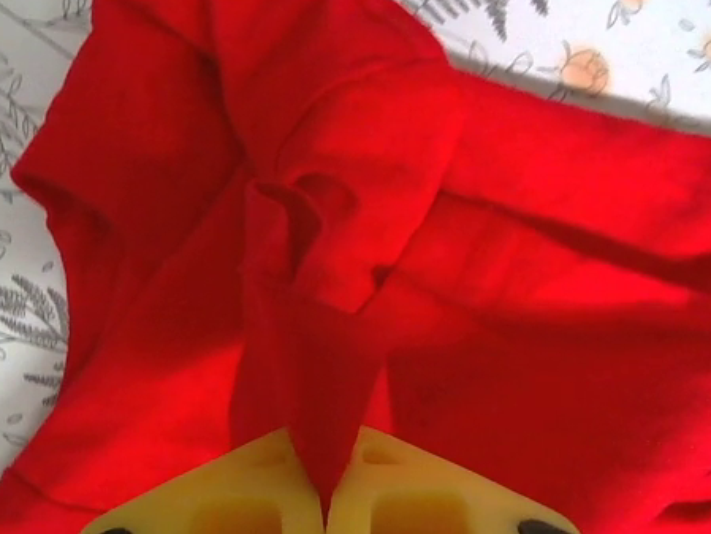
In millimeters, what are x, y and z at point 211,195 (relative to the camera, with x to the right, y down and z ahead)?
(-40, -20, 169)

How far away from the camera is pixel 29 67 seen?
0.534 ft

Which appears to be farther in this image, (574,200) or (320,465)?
(574,200)

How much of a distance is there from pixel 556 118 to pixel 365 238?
8.2 cm

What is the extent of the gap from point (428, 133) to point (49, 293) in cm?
11.4

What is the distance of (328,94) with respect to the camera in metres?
0.164

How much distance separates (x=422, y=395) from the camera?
0.181 metres

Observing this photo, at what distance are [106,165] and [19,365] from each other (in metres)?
0.059

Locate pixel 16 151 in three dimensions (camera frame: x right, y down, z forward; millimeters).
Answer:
(-93, -32, 162)

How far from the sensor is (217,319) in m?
0.158

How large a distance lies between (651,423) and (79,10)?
196 mm

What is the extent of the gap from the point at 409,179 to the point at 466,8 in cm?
7.4

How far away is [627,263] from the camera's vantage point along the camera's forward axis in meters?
0.210

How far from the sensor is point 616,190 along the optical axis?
208 millimetres

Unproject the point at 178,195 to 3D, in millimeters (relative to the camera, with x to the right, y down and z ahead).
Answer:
(-48, -19, 164)

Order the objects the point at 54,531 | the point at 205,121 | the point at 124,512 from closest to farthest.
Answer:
the point at 124,512, the point at 54,531, the point at 205,121

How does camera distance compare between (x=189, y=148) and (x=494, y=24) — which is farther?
(x=494, y=24)

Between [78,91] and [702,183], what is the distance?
201 millimetres

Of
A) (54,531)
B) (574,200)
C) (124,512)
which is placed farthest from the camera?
(574,200)

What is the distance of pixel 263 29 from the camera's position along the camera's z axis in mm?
171

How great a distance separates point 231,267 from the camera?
15.9 centimetres

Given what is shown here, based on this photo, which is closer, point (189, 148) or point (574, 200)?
point (189, 148)

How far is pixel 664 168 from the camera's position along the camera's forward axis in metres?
0.212
